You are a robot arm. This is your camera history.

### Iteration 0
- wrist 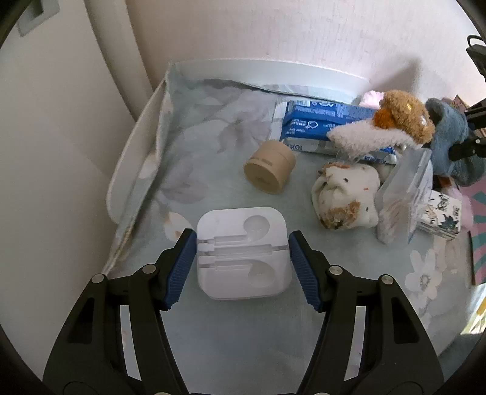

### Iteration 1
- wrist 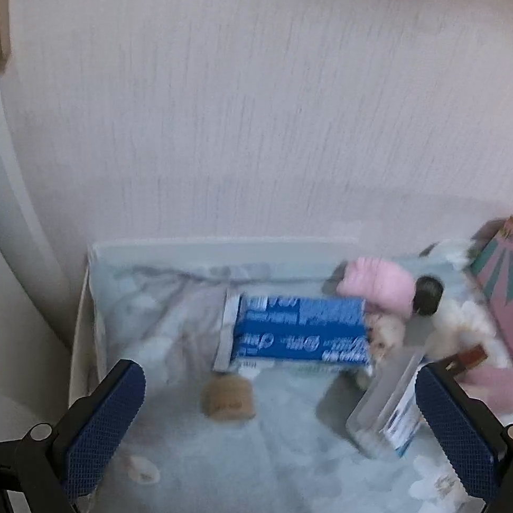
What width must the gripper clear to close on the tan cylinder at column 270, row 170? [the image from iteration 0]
1.3 in.

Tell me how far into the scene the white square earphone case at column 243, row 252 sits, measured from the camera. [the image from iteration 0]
4.2 in.

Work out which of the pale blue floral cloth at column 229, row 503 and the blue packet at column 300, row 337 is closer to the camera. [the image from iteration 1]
The pale blue floral cloth.

